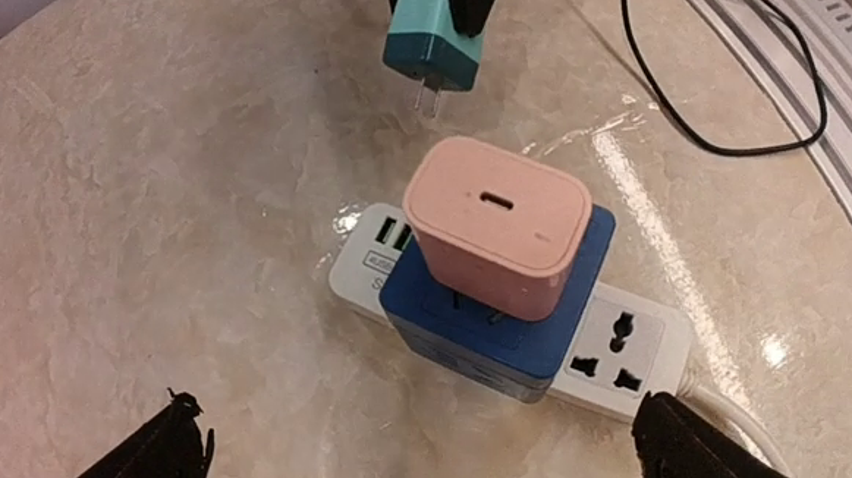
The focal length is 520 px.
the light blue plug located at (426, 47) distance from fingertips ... 14.8 cm
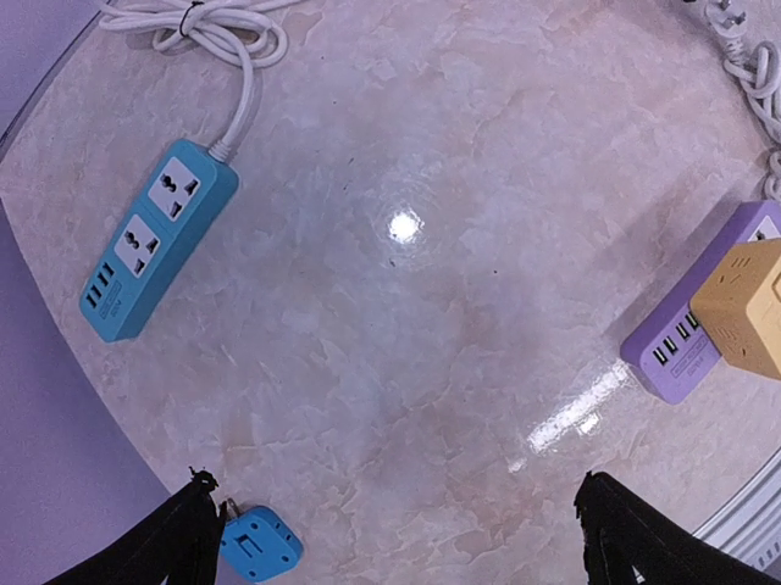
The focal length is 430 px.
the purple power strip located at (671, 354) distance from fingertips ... 21.7 cm
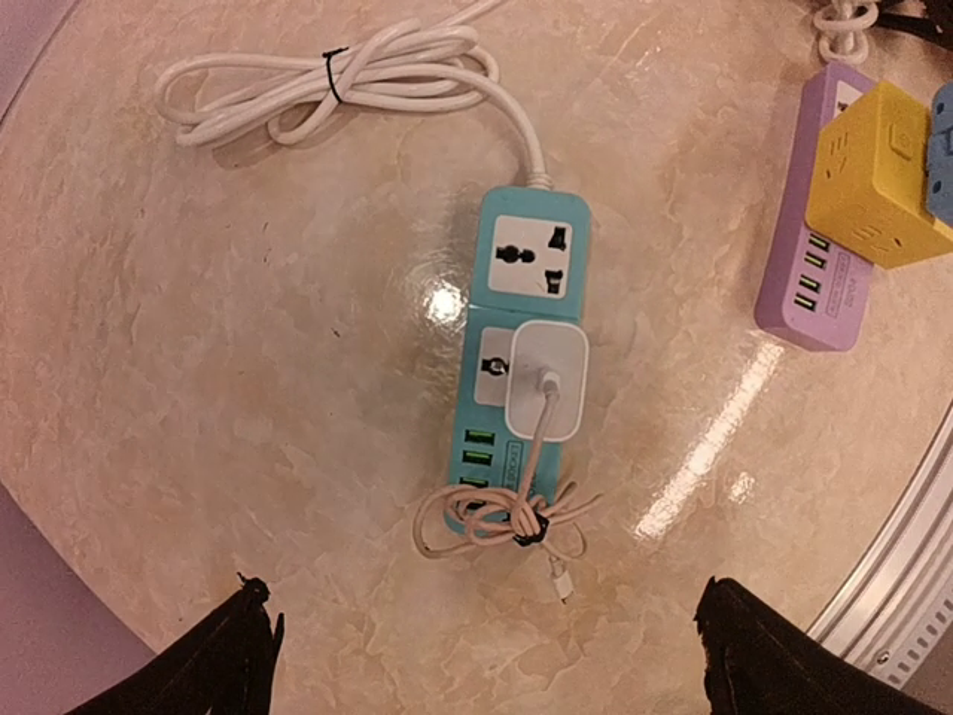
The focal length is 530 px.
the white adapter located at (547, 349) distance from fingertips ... 10.7 cm
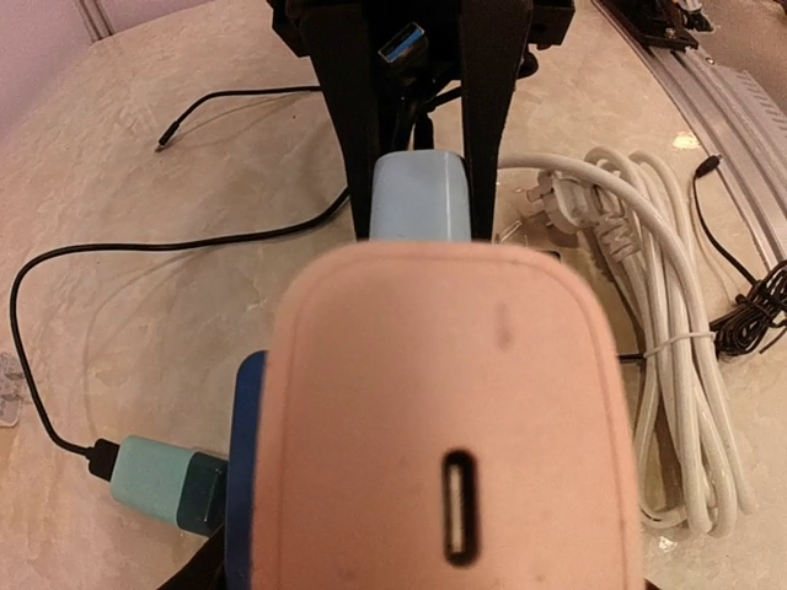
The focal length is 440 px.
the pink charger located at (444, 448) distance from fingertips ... 6.4 cm
